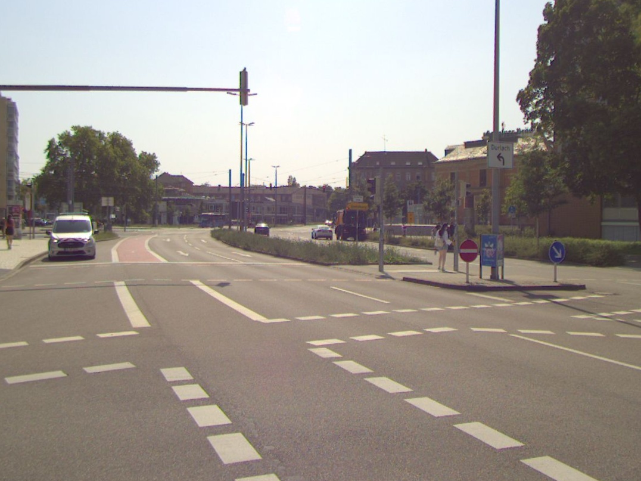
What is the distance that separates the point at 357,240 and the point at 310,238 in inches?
85.9

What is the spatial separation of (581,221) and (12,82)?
47.7 metres

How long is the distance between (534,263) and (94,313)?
2092cm

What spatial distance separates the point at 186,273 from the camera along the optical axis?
15683 millimetres

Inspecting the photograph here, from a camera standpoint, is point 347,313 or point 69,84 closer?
point 347,313

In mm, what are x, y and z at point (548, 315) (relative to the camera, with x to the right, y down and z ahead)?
(3937, 1240, 10423)

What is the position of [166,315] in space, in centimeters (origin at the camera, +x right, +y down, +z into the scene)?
(-232, 108, 876)

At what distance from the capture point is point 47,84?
54.3 feet

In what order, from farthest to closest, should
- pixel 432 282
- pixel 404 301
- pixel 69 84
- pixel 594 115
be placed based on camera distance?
pixel 594 115, pixel 69 84, pixel 432 282, pixel 404 301

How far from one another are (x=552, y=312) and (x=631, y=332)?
186 centimetres

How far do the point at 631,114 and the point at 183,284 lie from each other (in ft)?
89.1

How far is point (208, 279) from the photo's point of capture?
14.2 meters

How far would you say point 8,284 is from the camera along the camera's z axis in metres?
12.9

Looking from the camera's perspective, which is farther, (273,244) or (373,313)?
(273,244)

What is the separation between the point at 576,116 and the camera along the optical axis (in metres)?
34.6

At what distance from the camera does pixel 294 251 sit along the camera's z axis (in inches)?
1065

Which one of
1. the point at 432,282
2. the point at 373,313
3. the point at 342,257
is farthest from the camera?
the point at 342,257

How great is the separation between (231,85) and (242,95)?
561 mm

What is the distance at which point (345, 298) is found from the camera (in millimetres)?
11639

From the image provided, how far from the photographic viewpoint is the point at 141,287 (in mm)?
12112

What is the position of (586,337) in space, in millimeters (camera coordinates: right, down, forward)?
(3632, 1274, 8258)

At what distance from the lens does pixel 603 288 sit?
15271 millimetres

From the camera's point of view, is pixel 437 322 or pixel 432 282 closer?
pixel 437 322
